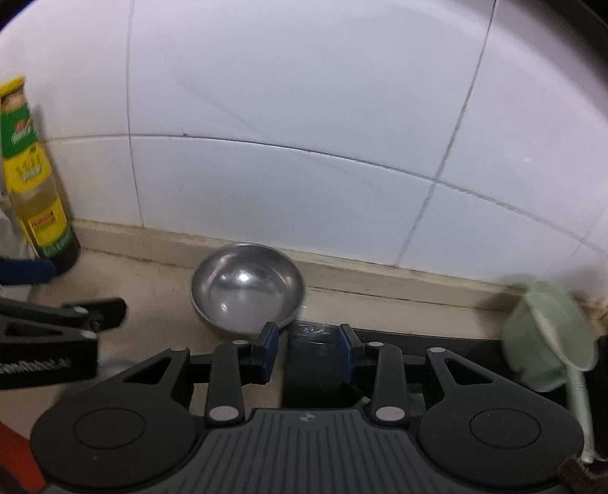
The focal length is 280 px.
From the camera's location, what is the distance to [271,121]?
23.5 cm

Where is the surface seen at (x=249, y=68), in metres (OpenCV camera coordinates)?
(-0.048, -0.171, 0.199)

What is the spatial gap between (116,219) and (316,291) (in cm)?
28.6

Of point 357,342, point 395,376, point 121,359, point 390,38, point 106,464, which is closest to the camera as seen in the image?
point 106,464

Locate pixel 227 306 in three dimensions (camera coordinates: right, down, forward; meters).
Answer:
(-0.081, 0.044, 0.284)

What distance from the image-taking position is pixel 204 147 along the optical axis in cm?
25.2

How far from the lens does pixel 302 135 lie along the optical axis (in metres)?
0.24

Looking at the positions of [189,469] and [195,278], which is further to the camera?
[195,278]

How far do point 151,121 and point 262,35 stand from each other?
0.14m

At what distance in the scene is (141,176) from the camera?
0.894ft

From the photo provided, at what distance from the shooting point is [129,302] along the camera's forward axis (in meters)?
0.29

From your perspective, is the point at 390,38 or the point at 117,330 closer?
the point at 390,38

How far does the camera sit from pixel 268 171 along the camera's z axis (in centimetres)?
27.0

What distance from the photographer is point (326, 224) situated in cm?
31.1

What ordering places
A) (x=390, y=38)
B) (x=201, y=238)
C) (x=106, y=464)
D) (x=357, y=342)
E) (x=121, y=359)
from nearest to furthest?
1. (x=106, y=464)
2. (x=357, y=342)
3. (x=390, y=38)
4. (x=121, y=359)
5. (x=201, y=238)

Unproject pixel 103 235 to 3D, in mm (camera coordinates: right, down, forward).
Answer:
(-277, -39, 313)

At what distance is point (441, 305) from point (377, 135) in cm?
25.9

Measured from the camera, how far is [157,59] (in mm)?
185

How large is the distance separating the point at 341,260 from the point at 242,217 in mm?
127

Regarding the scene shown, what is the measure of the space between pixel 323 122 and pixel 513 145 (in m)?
0.21

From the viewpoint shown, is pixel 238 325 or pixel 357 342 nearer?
pixel 357 342

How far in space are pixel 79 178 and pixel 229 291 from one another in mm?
257

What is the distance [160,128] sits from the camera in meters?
0.23
